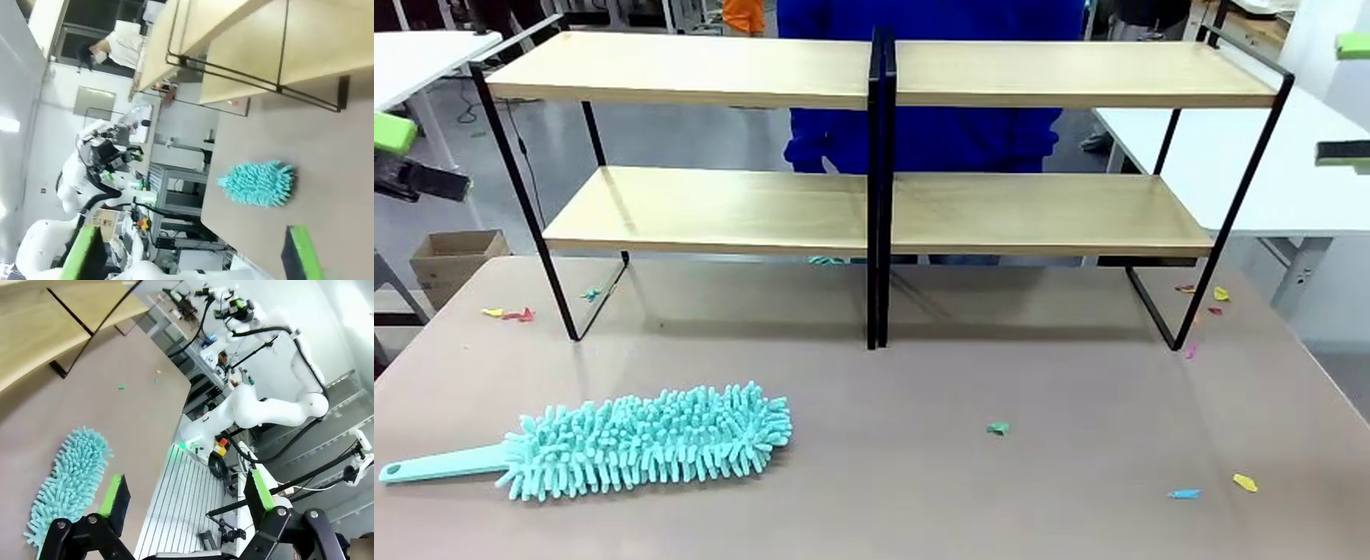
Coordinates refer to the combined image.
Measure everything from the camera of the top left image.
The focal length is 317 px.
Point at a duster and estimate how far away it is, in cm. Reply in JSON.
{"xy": [257, 183], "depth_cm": 74.3}
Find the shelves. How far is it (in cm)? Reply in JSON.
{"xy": [297, 15], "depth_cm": 48.5}
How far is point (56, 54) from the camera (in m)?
3.977
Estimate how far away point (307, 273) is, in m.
0.099
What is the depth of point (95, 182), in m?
0.905
